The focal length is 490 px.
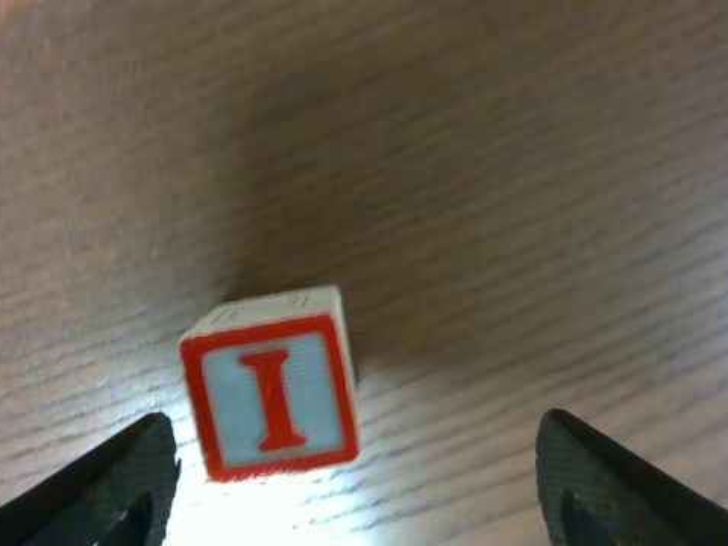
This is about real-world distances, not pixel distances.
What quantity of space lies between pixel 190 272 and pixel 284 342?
0.041 meters

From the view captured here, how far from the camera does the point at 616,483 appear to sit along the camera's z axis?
69mm

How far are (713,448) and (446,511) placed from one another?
7.0 centimetres

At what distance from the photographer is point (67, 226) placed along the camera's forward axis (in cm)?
11.3

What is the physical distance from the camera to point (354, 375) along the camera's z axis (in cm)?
12.1

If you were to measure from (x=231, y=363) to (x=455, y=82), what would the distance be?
0.080 meters

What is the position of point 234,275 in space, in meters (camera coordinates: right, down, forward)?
(-0.031, 0.001, 0.117)

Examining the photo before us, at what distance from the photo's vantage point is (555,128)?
0.383ft

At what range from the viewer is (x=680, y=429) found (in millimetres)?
127

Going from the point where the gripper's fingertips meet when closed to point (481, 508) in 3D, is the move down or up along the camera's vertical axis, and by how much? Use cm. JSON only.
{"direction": "down", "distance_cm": 2.6}

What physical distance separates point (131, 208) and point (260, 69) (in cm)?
4.4

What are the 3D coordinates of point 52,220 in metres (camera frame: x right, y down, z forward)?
(-0.074, -0.012, 0.113)

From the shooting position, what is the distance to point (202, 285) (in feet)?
0.382

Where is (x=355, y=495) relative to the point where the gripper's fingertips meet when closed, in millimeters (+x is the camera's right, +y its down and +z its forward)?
(1, 22, 30)

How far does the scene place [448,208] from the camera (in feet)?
0.386

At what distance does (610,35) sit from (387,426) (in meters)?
0.107

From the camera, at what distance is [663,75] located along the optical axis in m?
0.117

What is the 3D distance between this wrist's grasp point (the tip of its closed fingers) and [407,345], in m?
0.034

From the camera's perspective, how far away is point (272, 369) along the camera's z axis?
89mm

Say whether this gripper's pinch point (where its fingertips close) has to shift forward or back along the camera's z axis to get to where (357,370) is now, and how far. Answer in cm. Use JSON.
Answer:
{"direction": "forward", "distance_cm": 2.6}

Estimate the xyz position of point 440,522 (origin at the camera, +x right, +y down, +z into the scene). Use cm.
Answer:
(2.0, 6.4, 12.6)
